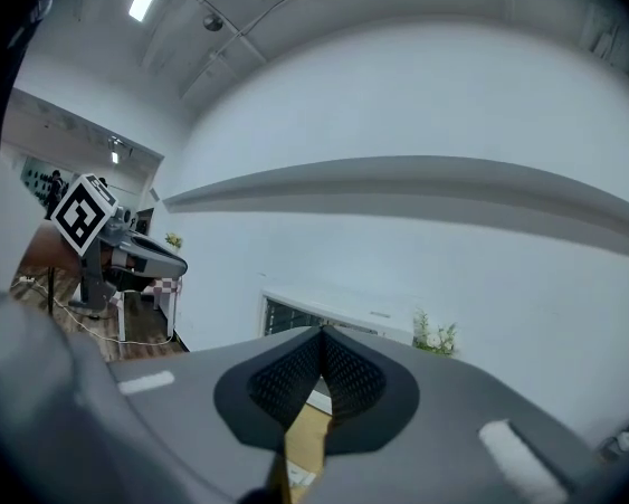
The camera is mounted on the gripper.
Going straight from the surface at (453, 161) to the surface at (472, 289) covers 43 centimeters.
Measured point to point, the surface at (344, 234) and the surface at (313, 276) are 23 centimeters apart.
From the viewpoint of this photo, the surface at (344, 234) is 70 centimeters away.
